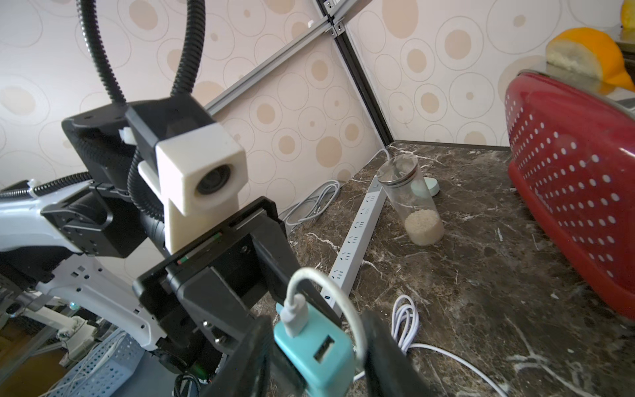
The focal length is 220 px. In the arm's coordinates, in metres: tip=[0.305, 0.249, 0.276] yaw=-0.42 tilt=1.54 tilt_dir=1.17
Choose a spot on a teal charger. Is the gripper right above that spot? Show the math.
Teal charger: at (318, 350)
Where the gripper would land: (346, 355)
Error right in the picture ≈ -0.012 m
Error up in the picture ≈ 0.003 m
Picture right, in the arm's axes = (cos(yaw), sin(yaw)) = (cos(-0.42), sin(-0.42)) = (0.913, -0.408)
Picture up, in the arm's axes = (-sin(yaw), cos(yaw)) = (0.408, 0.913)
Move = error right × picture right + error up × picture up = -0.012 × (0.913, -0.408) + 0.003 × (0.408, 0.913) = (-0.010, 0.008) m
Goal = tip + move = (0.305, 0.249) + (-0.010, 0.008) = (0.295, 0.257) m
Length of the move = √((-0.010)² + 0.008²) = 0.013 m
Lined up (within 0.02 m)? 0.013 < 0.02, so yes
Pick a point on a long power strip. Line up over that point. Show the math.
Long power strip: at (342, 275)
Where the gripper would land: (346, 355)
Error right in the picture ≈ -0.086 m
Error up in the picture ≈ 0.256 m
Picture right, in the arm's axes = (cos(yaw), sin(yaw)) = (cos(-0.42), sin(-0.42)) = (0.913, -0.408)
Picture up, in the arm's axes = (-sin(yaw), cos(yaw)) = (0.408, 0.913)
Move = error right × picture right + error up × picture up = -0.086 × (0.913, -0.408) + 0.256 × (0.408, 0.913) = (0.026, 0.269) m
Goal = tip + move = (0.305, 0.249) + (0.026, 0.269) = (0.331, 0.518) m
Length of the move = √(0.026² + 0.269²) = 0.270 m
Already lined up (within 0.02 m)? 0.270 ≥ 0.02, so no
